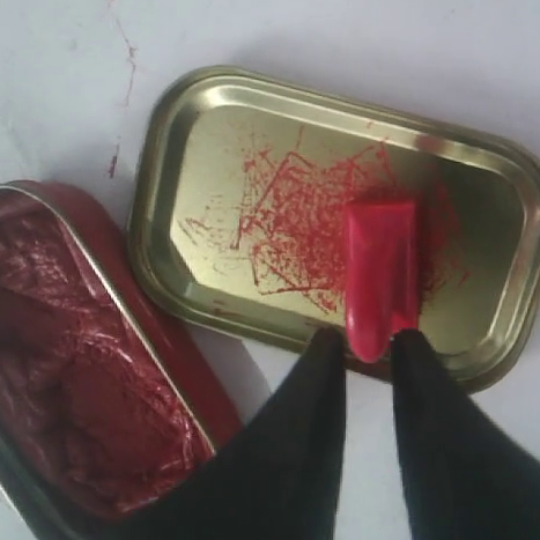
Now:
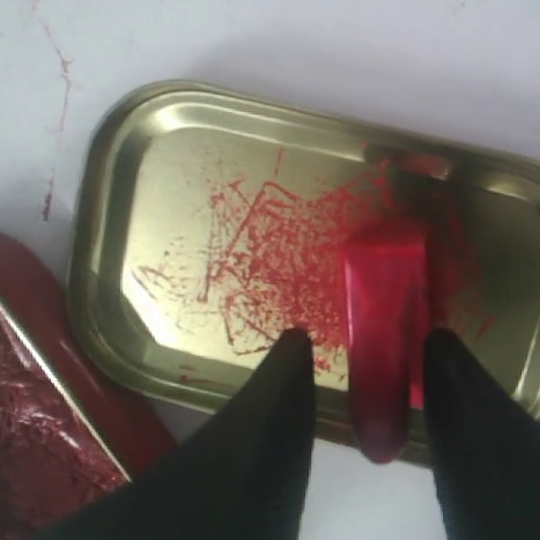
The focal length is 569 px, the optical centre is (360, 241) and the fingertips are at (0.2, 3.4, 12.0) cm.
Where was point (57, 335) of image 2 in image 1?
[121, 272]
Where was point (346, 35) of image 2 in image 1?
[358, 33]
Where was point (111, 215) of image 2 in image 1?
[164, 175]
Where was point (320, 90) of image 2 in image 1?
[336, 78]
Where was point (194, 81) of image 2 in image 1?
[235, 67]
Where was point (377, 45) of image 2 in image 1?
[383, 42]
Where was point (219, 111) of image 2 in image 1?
[254, 93]
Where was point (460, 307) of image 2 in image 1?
[444, 260]
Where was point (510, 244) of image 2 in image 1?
[485, 209]
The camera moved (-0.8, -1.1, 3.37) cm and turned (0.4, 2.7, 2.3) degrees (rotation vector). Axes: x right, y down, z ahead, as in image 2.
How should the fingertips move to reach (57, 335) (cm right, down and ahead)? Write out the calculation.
Match in image 1: (121, 272)
Lens distortion: small
Corrected for the turn = (121, 272) rotated by (-0.4, -2.7, -2.3) degrees = (90, 287)
Parallax in y = 287 - 335 = -48 px
Pixels from centre = 287 - 241 = 46 px
Depth = (focal length * move down - pixels from centre * move ahead) / parallax = (569 * (-1.1) - 46 * 3.37) / (-48) = (-625.9 - 155.02) / (-48) = -780.92 / (-48) = 16.3 cm
Right of the camera = (x - centre x) * depth / focal length = (57 - 360) * 16.3 / 569 = -8.7 cm
Down from the camera = (y - centre y) * depth / focal length = (335 - 241) * 16.3 / 569 = 2.7 cm
Offset = (right, down, depth) - fingertips = (-8.7, 2.7, 16.3) - (0.2, 3.4, 12.0) = (-8.9, -0.7, 4.3) cm
Between the fingers? no
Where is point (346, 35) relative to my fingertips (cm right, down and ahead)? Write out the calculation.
Match in image 1: (358, 33)
Lens distortion: small
Corrected for the turn = (358, 33) rotated by (-0.4, -2.7, -2.3) degrees = (323, 38)
Parallax in x = 323 - 346 = -23 px
Pixels from centre = 323 - 360 = -37 px
Depth = (focal length * move right - pixels from centre * move ahead) / parallax = (569 * (-0.8) - (-37) * 3.37) / (-23) = (-455.2 - (-124.69)) / (-23) = -330.51 / (-23) = 14.4 cm
Right of the camera = (x - centre x) * depth / focal length = (346 - 360) * 14.4 / 569 = -0.4 cm
Down from the camera = (y - centre y) * depth / focal length = (35 - 241) * 14.4 / 569 = -5.2 cm
Offset = (right, down, depth) - fingertips = (-0.4, -5.2, 14.4) - (0.2, 3.4, 12.0) = (-0.6, -8.6, 2.4) cm
Between the fingers? no
